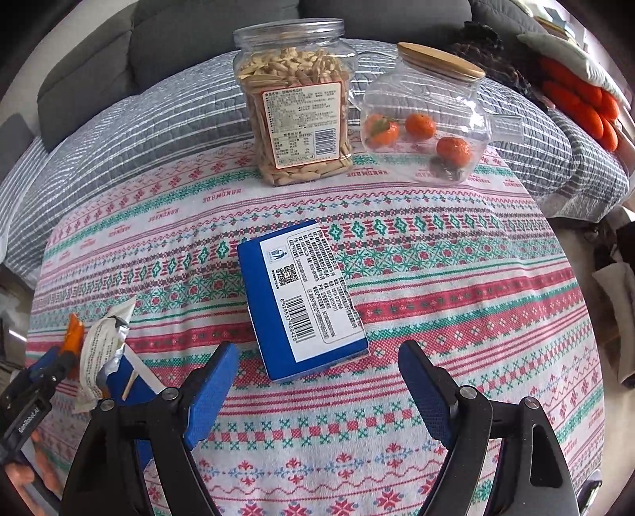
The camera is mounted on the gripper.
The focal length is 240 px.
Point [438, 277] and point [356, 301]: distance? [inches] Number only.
2.5
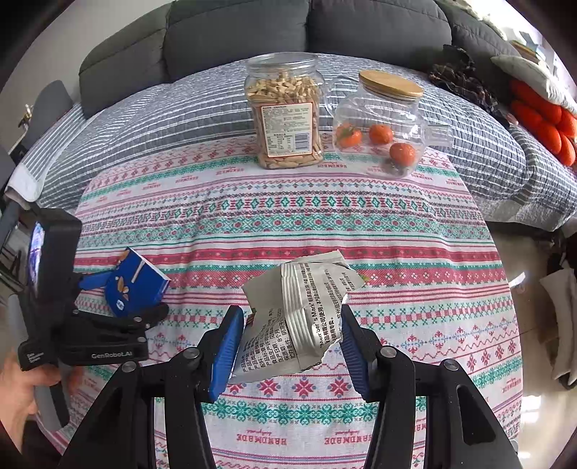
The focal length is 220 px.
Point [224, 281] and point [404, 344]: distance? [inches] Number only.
6.9
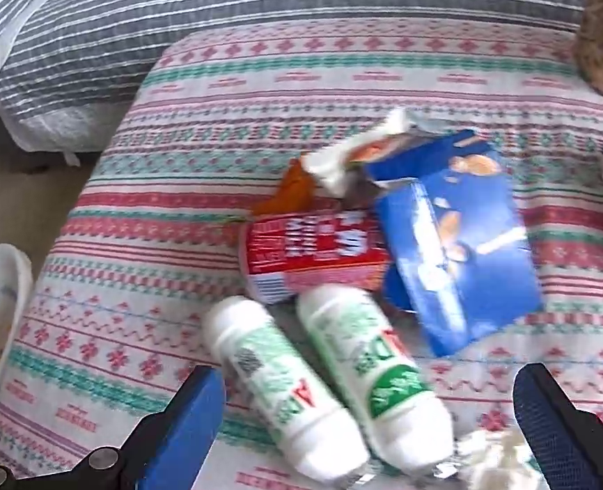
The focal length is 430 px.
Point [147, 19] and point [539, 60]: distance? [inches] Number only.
18.4
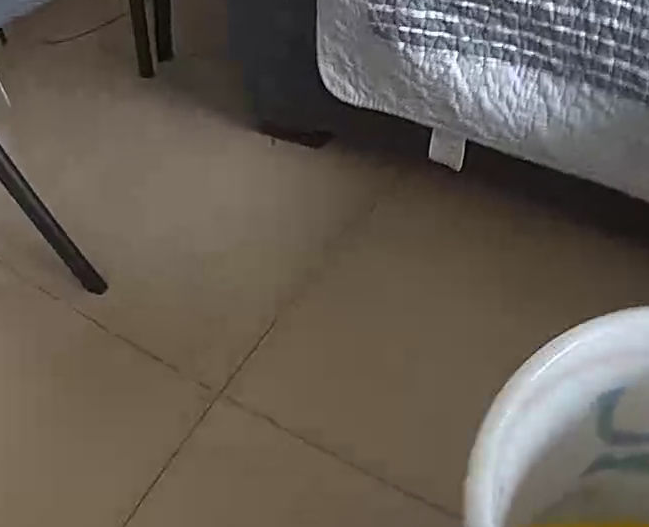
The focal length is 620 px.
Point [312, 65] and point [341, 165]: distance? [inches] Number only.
6.2
